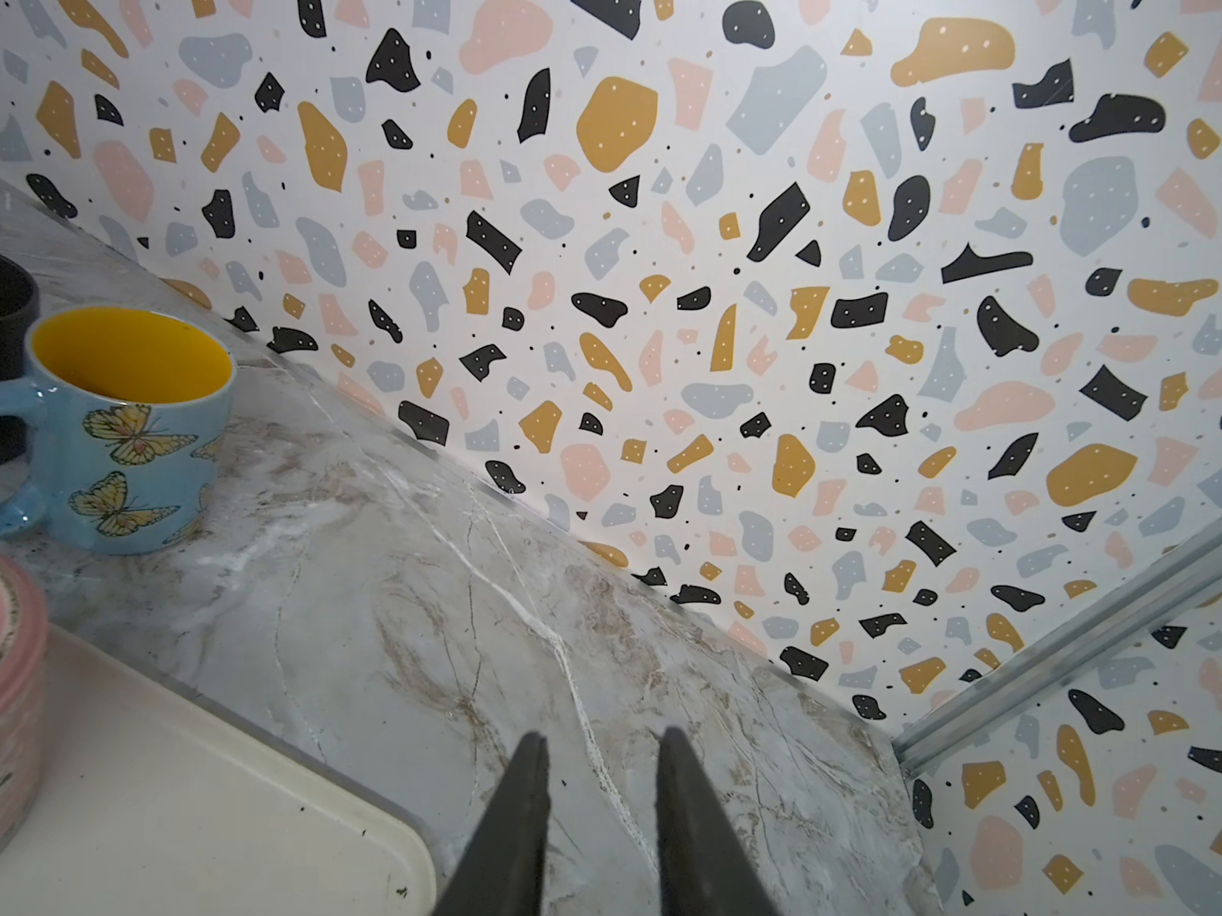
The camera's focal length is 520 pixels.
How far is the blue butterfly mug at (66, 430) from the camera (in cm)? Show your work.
Physical size ≈ 12.0 cm
Edges: (55, 538), (79, 308)
Size in the image = sqrt((79 - 55)^2 + (538 - 308)^2) = 231 px
Depth = focal length * physical size / size in the image = 520 * 12.0 / 231 = 27.0 cm
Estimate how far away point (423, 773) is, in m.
0.32
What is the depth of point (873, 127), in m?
0.39
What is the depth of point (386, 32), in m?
0.41
